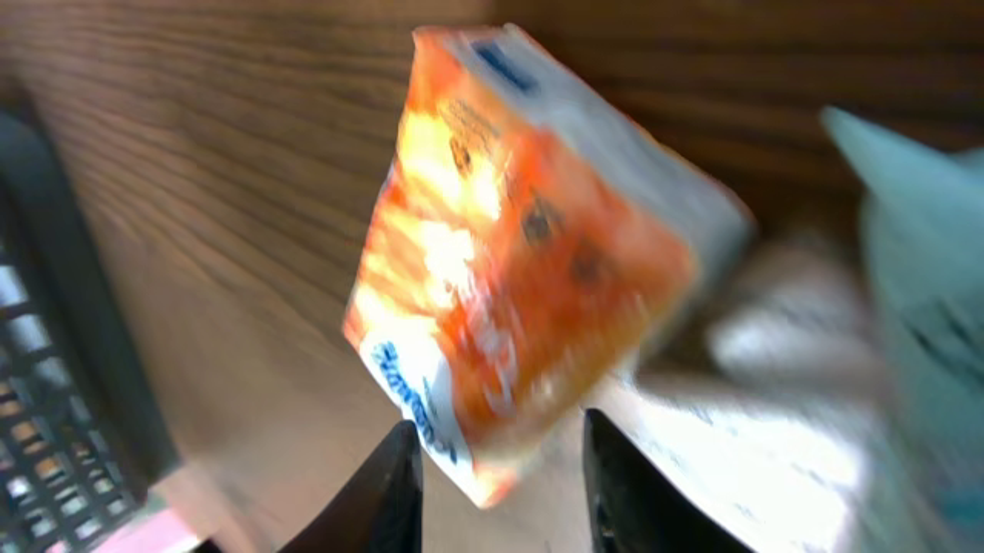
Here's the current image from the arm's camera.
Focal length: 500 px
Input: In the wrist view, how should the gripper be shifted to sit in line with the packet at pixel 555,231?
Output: right by 0.9 cm, up by 4.9 cm
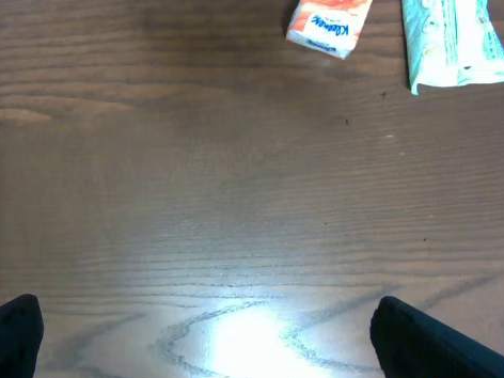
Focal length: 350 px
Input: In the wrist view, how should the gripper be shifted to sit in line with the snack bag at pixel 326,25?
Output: right by 9.4 cm, up by 7.2 cm
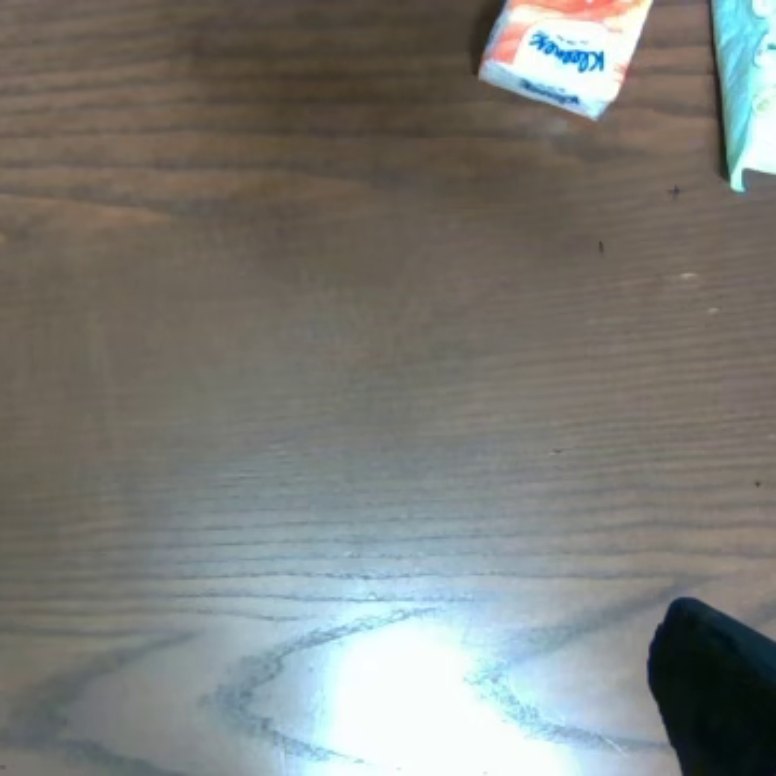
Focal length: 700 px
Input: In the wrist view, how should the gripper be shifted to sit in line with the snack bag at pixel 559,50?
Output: right by 9.4 cm, up by 7.2 cm
